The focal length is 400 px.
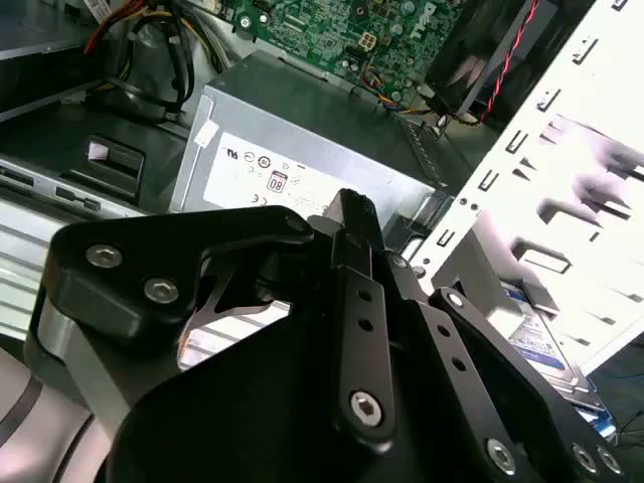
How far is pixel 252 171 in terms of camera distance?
0.705 ft

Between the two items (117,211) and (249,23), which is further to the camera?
(249,23)

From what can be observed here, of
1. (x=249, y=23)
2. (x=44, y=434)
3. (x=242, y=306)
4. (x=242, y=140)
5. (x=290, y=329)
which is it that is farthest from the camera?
(x=44, y=434)

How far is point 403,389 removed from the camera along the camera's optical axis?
0.269 ft

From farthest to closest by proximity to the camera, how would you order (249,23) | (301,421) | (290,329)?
(249,23)
(290,329)
(301,421)

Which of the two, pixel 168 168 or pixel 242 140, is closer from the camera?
pixel 242 140

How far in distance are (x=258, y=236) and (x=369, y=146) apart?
0.460 ft

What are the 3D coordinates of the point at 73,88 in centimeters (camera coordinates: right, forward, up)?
(-18.3, 29.2, 11.2)

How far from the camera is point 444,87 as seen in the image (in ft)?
0.74

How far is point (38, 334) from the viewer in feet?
0.27

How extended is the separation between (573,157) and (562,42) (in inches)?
9.11

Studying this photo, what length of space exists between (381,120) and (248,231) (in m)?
0.22

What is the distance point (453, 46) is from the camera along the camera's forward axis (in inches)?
9.49

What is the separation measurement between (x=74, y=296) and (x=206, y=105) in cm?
14.8

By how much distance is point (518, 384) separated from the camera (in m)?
0.10

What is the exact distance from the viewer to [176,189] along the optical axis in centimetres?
22.2

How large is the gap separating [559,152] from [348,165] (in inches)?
9.89

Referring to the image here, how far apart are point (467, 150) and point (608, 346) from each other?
420 millimetres

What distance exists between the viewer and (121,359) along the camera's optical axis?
0.233 feet

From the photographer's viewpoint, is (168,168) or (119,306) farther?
(168,168)

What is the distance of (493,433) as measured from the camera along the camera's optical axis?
6.8cm

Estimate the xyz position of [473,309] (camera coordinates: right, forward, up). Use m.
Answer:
(0.045, 0.118, -0.021)

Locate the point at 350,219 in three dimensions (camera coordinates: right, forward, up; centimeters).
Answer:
(1.1, 14.3, 0.7)
